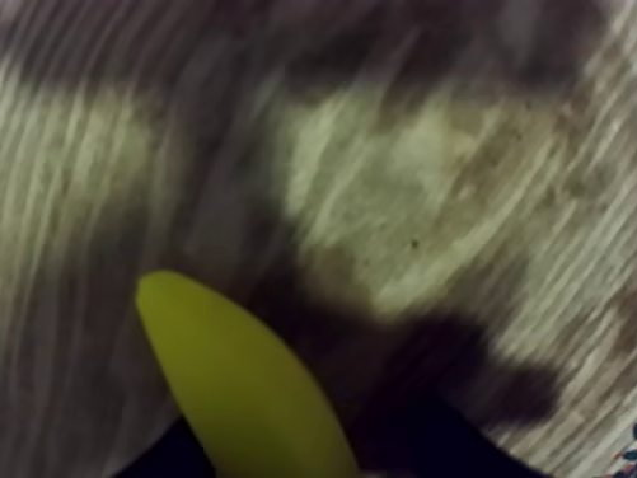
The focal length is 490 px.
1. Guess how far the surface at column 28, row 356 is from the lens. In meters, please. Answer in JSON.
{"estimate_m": 0.143}
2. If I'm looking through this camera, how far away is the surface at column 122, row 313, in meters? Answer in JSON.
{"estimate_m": 0.137}
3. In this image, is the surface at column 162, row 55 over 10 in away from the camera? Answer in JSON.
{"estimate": false}
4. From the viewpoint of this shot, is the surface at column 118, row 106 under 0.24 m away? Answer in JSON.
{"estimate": true}
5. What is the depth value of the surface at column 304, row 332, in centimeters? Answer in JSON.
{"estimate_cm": 13.9}
